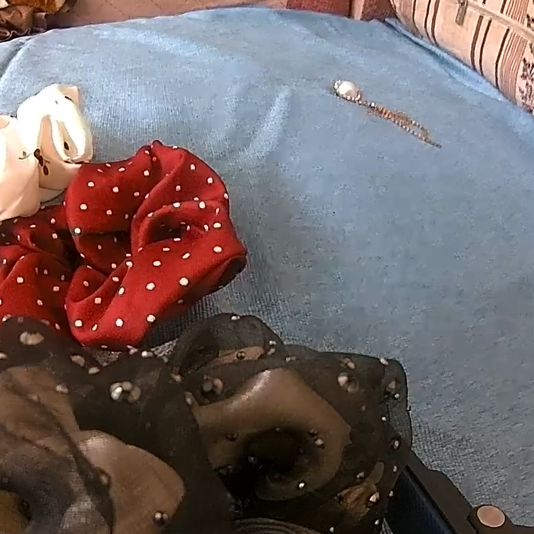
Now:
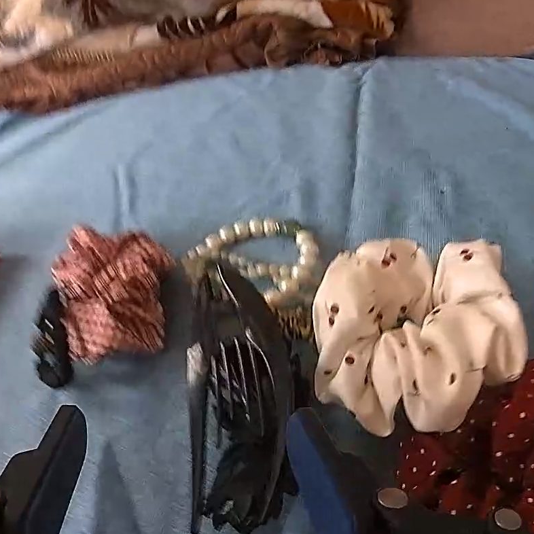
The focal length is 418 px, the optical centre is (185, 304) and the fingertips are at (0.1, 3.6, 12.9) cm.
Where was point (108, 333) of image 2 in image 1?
out of view
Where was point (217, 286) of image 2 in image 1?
out of view
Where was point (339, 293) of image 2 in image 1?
out of view
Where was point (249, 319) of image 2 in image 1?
out of view
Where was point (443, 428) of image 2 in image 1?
[3, 216]
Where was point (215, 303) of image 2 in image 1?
out of view
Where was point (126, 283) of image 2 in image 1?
out of view
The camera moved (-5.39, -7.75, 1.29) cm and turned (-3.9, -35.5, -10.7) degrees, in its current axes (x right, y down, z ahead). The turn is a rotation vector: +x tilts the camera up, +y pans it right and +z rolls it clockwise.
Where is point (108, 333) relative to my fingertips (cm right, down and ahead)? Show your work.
Same point in image 1: out of view, so can't triangulate
Depth ≈ 19.0 cm
Right of the camera = (x − centre x) × depth ÷ focal length = (108 − 185) × 19.0 ÷ 418 = -3.5 cm
Down from the camera = (y − centre y) × depth ÷ focal length = (333 − 304) × 19.0 ÷ 418 = 1.3 cm
From the fingertips = (right, down, depth) − fingertips = (-3.5, 1.3, 19.0) − (0.1, 3.6, 12.9) = (-3.6, -2.3, 6.1) cm
Would closing now pinch that exact spot? no
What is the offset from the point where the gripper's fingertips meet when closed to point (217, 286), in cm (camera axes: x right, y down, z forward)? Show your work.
Same point in image 1: out of view, so can't triangulate
Depth ≈ 17.6 cm
Right of the camera = (x − centre x) × depth ÷ focal length = (217 − 185) × 17.6 ÷ 418 = 1.3 cm
Down from the camera = (y − centre y) × depth ÷ focal length = (286 − 304) × 17.6 ÷ 418 = -0.8 cm
From the fingertips = (right, down, depth) − fingertips = (1.3, -0.8, 17.6) − (0.1, 3.6, 12.9) = (1.2, -4.4, 4.7) cm
Would closing now pinch that exact spot? no
